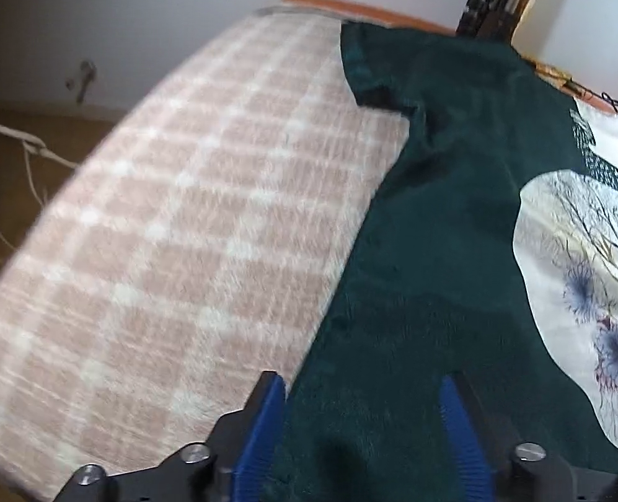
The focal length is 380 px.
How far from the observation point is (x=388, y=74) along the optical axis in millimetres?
312

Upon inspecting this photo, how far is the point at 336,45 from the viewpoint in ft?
1.162

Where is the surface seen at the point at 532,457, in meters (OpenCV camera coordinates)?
(0.046, 0.044, 0.062)

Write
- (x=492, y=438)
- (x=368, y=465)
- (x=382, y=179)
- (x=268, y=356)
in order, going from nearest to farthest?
(x=492, y=438), (x=368, y=465), (x=268, y=356), (x=382, y=179)

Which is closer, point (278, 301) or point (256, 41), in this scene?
point (278, 301)

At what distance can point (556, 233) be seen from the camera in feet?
0.680

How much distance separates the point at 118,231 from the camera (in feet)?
0.668

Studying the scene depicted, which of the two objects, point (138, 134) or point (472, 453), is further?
point (138, 134)

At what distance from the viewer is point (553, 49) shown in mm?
429

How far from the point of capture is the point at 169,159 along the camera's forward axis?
239 millimetres

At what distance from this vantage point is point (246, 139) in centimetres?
25.1

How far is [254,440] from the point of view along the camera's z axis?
3.22 inches

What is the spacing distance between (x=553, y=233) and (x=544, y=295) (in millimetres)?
47

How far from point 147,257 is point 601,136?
0.483 meters

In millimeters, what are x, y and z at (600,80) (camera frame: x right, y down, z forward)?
(442, -288, 428)

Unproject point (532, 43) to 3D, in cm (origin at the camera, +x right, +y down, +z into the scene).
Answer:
(31.4, -32.2, 43.7)

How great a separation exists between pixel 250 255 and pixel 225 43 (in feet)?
0.875

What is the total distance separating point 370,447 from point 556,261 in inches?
6.40

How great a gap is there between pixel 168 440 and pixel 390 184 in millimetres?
183

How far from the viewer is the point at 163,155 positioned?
241 millimetres

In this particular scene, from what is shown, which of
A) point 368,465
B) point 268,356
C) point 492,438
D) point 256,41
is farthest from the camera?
point 256,41

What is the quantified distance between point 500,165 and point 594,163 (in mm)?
160

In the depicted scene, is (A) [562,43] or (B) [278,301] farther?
(A) [562,43]
